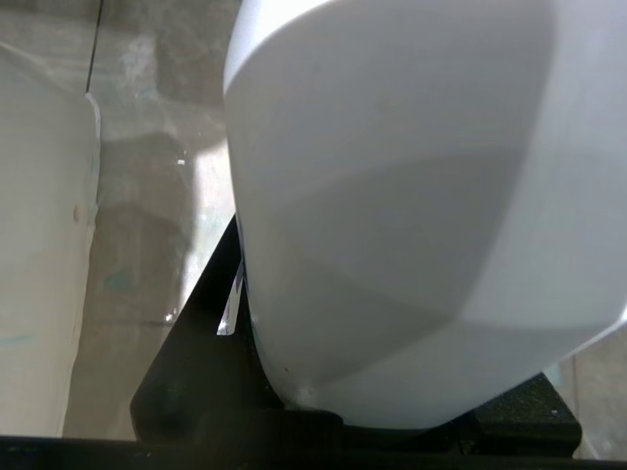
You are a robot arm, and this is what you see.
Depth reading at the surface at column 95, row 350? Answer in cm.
38.5

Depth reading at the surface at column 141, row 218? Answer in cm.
41.3

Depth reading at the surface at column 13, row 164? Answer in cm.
30.2

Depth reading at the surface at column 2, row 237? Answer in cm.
29.2

